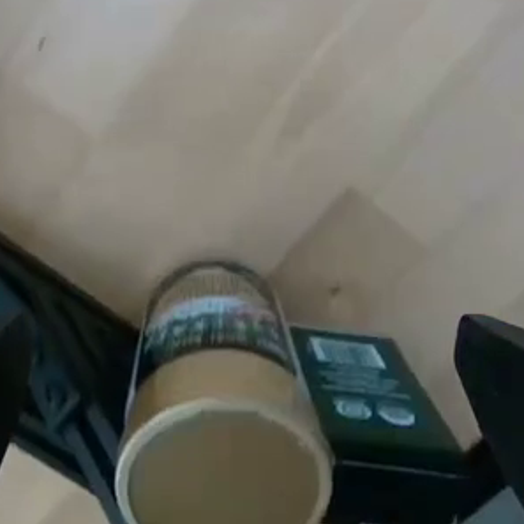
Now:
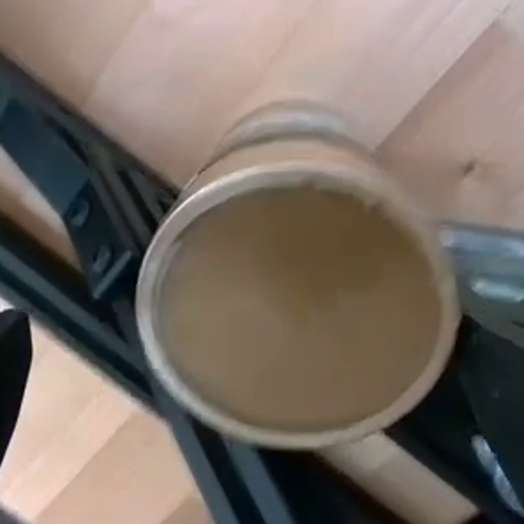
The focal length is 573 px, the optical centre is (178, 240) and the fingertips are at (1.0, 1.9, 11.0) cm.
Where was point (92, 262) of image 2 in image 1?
[47, 399]
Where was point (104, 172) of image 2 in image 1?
[47, 312]
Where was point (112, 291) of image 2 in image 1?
[64, 423]
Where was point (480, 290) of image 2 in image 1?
[342, 408]
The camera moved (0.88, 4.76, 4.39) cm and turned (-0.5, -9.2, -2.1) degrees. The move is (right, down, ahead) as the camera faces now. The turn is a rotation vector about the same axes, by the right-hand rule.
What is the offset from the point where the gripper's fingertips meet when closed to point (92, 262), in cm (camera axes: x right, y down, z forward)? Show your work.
In image 1: (47, 399)
Lens distortion: small
Without the rotation = (47, 399) rotated by (0.5, 9.2, 2.1) degrees = (136, 387)
Disparity in y = 387 − 262 = 125 px
Pixels from centre = 387 − 240 = 147 px
Depth = (focal length × move down − pixels from centre × move ahead) ÷ disparity = (573 × 4.76 − 147 × 4.39) ÷ 125 = (2727.48 − 645.33) ÷ 125 = 2082.15 ÷ 125 = 16.7 cm
Right of the camera = (x − centre x) × depth ÷ focal length = (92 − 178) × 16.7 ÷ 573 = -2.5 cm
Down from the camera = (y − centre y) × depth ÷ focal length = (262 − 240) × 16.7 ÷ 573 = 0.6 cm
From the fingertips = (right, down, depth) − fingertips = (-2.5, 0.6, 16.7) − (1.0, 1.9, 11.0) = (-3.5, -1.3, 5.7) cm
Between the fingers? no
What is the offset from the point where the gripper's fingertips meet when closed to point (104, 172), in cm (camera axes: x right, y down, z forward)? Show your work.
In image 1: (47, 312)
Lens distortion: small
Without the rotation = (47, 312) rotated by (0.5, 9.2, 2.1) degrees = (139, 302)
Disparity in y = 302 − 172 = 130 px
Pixels from centre = 302 − 240 = 62 px
Depth = (focal length × move down − pixels from centre × move ahead) ÷ disparity = (573 × 4.76 − 62 × 4.39) ÷ 130 = (2727.48 − 272.18) ÷ 130 = 2455.3 ÷ 130 = 18.9 cm
Right of the camera = (x − centre x) × depth ÷ focal length = (104 − 178) × 18.9 ÷ 573 = -2.4 cm
Down from the camera = (y − centre y) × depth ÷ focal length = (172 − 240) × 18.9 ÷ 573 = -2.2 cm
From the fingertips = (right, down, depth) − fingertips = (-2.4, -2.2, 18.9) − (1.0, 1.9, 11.0) = (-3.4, -4.1, 7.9) cm
Between the fingers? no
